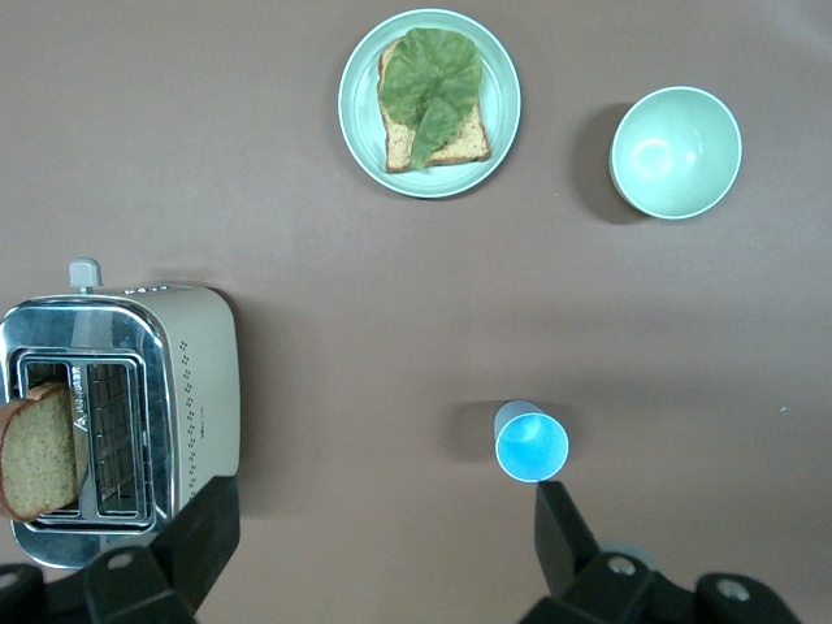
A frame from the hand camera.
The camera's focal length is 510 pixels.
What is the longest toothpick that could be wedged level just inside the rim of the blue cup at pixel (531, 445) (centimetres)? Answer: Roughly 6.6 cm
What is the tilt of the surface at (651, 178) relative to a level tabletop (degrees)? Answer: Roughly 7°
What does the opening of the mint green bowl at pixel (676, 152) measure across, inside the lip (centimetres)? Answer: Roughly 12.3 cm
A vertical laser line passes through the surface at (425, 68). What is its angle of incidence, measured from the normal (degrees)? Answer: Roughly 7°
